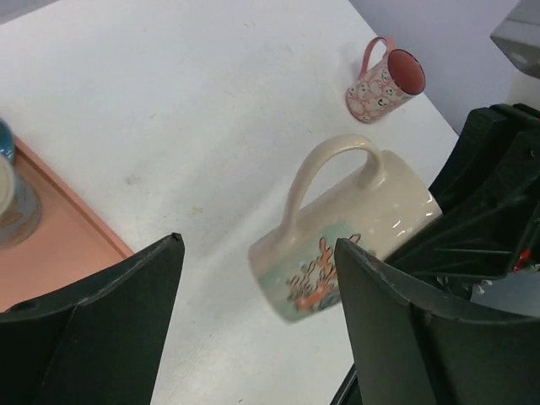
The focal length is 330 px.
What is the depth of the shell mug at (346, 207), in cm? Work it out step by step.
Real size ≈ 13.8 cm
Opposite edges: (258, 283), (402, 160)
Size in pixels = √((402 − 258)² + (283 − 160)²) = 189 px
Depth = focal length × real size ÷ size in pixels = 330 × 13.8 ÷ 189 = 24.1 cm
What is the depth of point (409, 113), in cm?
72.2
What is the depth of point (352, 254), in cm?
11.9
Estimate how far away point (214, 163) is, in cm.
50.6
